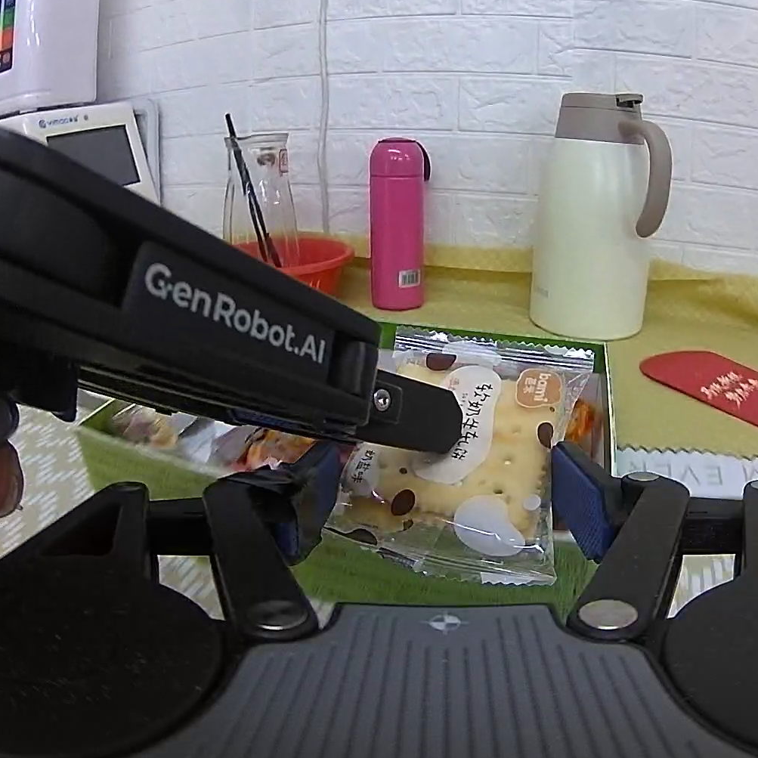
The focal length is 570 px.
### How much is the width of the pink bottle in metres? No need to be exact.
Somewhere near 0.06 meters.

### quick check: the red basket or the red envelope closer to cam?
I'd say the red envelope.

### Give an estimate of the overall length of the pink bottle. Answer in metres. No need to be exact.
My estimate is 0.20 meters.

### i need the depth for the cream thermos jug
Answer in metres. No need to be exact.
Around 0.54 meters.

